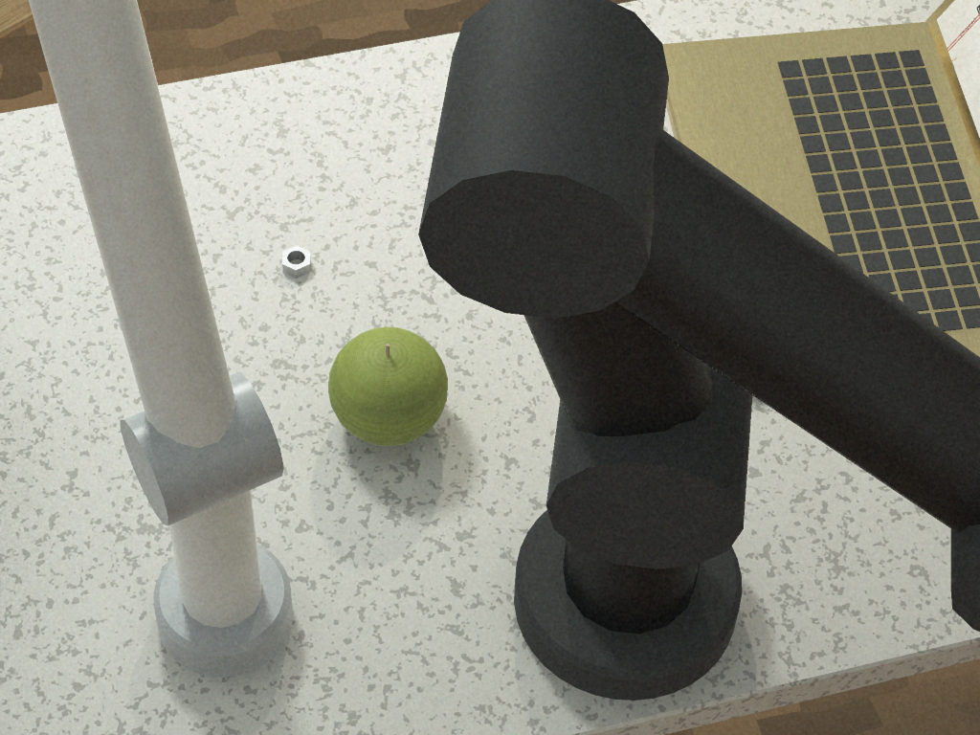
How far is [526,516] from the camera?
4.691 ft

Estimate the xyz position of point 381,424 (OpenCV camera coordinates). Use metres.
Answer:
(-0.070, 0.037, 1.411)

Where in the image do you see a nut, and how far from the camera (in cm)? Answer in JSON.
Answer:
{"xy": [294, 256], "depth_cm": 154.4}

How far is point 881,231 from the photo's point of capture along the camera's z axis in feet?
5.129

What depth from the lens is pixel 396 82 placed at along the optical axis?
1650 mm

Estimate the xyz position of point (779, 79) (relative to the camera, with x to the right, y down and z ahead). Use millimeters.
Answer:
(219, -217, 1648)

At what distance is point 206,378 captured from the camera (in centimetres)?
116.3

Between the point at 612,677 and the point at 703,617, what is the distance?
2.76 inches

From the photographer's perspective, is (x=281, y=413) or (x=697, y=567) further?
(x=281, y=413)

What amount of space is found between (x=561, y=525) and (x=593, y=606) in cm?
13.0

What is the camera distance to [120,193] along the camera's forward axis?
42.52 inches

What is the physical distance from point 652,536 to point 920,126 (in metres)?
0.543

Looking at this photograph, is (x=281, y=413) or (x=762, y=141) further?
(x=762, y=141)

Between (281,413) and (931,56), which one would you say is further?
(931,56)

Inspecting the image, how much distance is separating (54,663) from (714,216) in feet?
1.811

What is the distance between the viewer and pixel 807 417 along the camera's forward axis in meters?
1.107

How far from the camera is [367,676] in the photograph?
4.456 ft

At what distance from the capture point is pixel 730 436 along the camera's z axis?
1192mm
